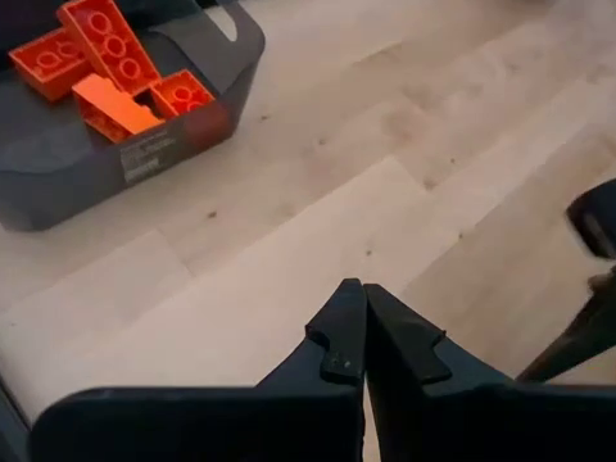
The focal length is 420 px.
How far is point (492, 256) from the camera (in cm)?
34.9
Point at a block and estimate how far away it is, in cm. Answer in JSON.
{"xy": [93, 19], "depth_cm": 27.7}
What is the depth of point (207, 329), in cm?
26.5
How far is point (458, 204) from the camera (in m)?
0.36
